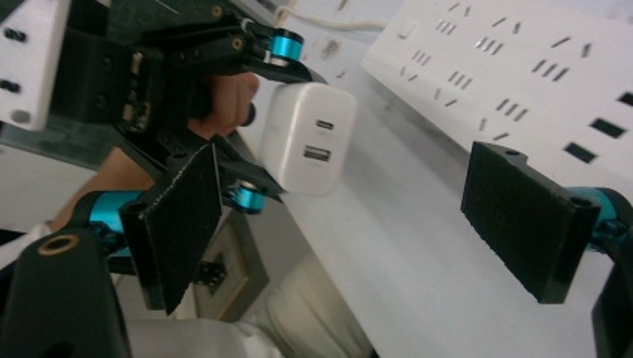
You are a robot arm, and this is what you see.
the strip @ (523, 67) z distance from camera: 17.3 cm
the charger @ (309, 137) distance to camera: 13.4 cm
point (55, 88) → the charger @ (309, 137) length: 12.4 cm
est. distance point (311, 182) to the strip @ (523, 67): 13.3 cm
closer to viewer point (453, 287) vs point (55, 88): point (55, 88)
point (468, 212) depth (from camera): 11.2 cm
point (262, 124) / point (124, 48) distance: 28.4 cm
